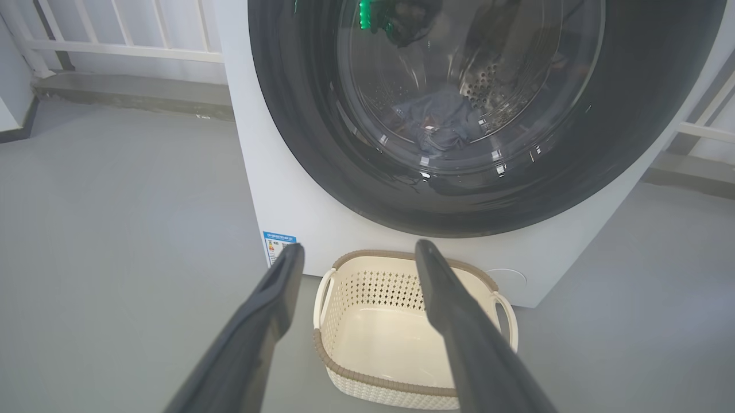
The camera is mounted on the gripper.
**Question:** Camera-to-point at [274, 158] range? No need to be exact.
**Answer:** 418 mm.

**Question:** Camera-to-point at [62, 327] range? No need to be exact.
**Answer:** 460 mm.

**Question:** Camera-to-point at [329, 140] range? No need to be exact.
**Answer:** 365 mm.

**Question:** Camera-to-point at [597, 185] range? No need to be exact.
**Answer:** 332 mm.

